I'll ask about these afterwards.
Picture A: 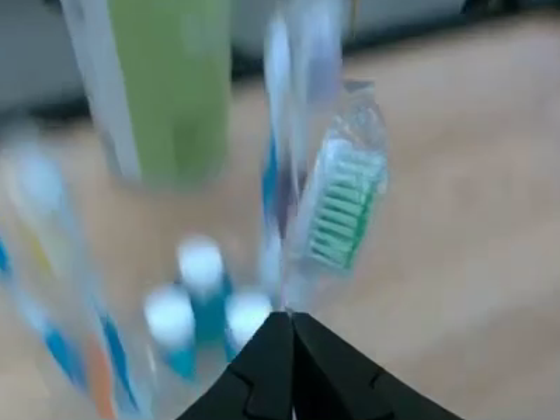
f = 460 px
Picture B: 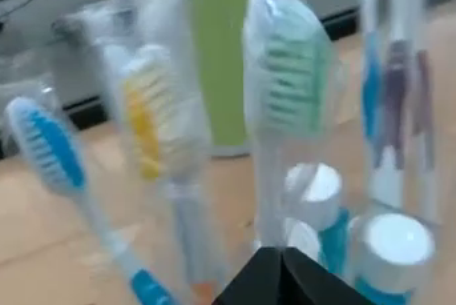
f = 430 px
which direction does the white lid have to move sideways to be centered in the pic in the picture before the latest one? Right
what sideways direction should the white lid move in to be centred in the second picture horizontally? Left
